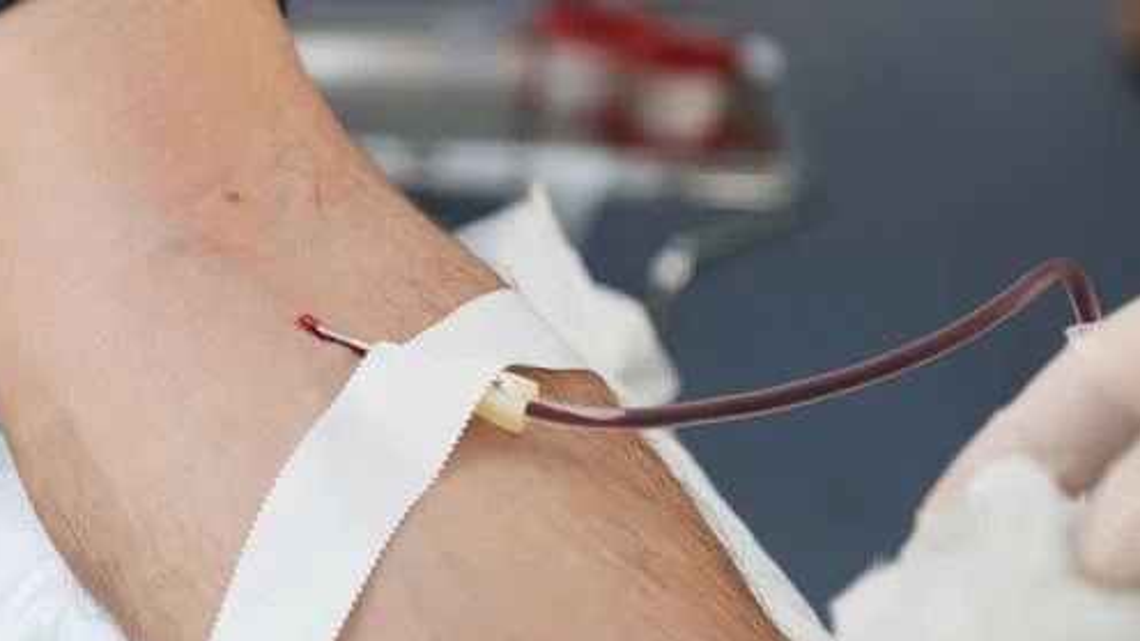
Query: open gripper how much for the flexible plastic tubing at <810, 384>? Answer in a sentence.
Result: The width across the flexible plastic tubing at <810, 384> works out to 0.5 centimetres.
Query: i need the depth for the white medical tape at <364, 488>
Answer in a sentence.
Result: The depth of the white medical tape at <364, 488> is 52.3 centimetres.
Query: Can you estimate how far the flexible plastic tubing at <810, 384> is from the white medical tape at <364, 488>? Answer in a sentence.
Result: The Euclidean distance from the white medical tape at <364, 488> to the flexible plastic tubing at <810, 384> measures 10.7 centimetres.
